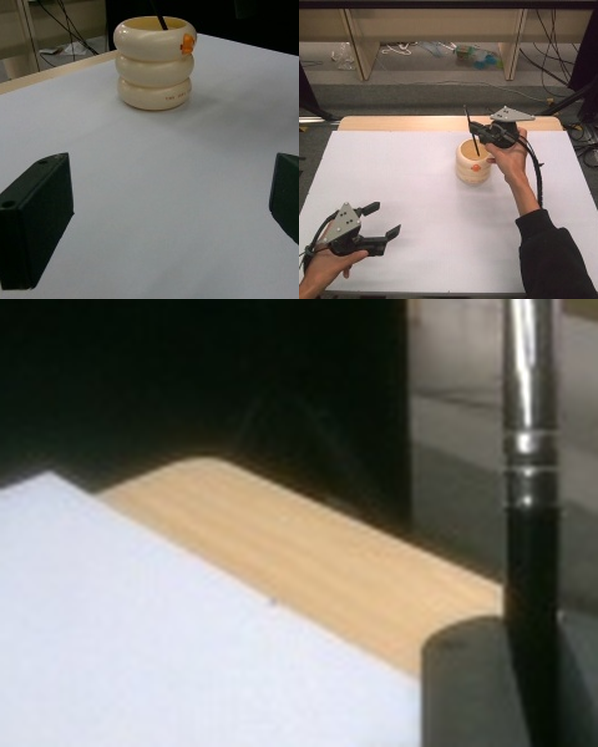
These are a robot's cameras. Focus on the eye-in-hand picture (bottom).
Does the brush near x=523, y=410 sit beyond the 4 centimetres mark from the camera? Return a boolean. True
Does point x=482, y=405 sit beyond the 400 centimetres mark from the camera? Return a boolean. False
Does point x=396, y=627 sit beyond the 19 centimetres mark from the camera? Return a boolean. True
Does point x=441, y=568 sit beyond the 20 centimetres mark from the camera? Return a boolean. True
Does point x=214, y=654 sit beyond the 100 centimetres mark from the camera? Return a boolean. False
